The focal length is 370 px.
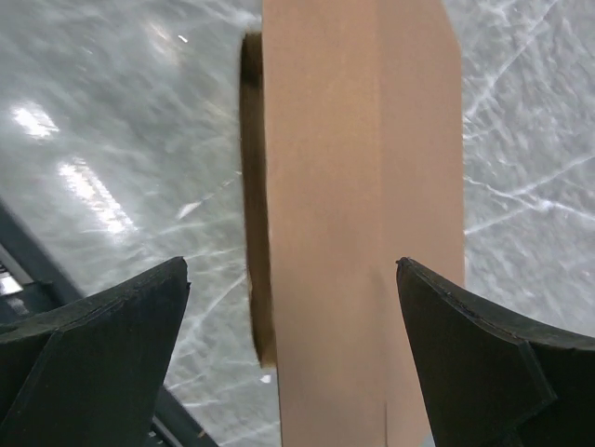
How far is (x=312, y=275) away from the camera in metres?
0.160

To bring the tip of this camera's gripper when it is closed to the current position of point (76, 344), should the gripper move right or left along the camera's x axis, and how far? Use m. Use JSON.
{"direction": "left", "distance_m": 0.044}

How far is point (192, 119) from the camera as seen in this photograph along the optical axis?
33.0cm

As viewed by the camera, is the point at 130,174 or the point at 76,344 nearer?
the point at 76,344

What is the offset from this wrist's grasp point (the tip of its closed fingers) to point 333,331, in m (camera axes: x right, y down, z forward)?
(0.018, 0.030, 0.012)

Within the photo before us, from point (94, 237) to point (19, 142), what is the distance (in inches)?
3.85

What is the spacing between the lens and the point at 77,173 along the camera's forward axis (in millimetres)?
311

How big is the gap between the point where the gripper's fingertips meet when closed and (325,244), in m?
0.020

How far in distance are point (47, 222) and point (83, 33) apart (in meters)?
0.163

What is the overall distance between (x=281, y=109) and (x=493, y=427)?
13.1 centimetres

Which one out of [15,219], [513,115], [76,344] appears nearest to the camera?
[76,344]

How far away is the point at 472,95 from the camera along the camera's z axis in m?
0.390

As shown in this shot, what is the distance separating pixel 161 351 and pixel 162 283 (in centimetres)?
2.3

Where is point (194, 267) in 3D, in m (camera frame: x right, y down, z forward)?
(-0.101, 0.042, 0.335)

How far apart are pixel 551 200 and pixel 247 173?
0.347 m

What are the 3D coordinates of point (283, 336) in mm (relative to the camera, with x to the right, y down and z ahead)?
(-9, 51, 161)

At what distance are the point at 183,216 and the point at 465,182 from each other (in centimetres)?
29.1

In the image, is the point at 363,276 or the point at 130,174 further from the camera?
the point at 130,174

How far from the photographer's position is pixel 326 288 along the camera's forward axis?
160mm

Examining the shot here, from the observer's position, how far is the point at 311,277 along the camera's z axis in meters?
0.160

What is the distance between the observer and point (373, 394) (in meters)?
0.166

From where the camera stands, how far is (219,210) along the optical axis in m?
0.338

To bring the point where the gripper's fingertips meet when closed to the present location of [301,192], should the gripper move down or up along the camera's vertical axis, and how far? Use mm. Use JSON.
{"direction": "up", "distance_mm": 31}

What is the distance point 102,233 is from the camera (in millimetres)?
317

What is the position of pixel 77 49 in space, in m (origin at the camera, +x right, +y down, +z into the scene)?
(-0.193, -0.146, 0.308)

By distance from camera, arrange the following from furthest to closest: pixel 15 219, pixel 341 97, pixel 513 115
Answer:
pixel 513 115 > pixel 15 219 > pixel 341 97

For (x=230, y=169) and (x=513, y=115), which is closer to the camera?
(x=230, y=169)
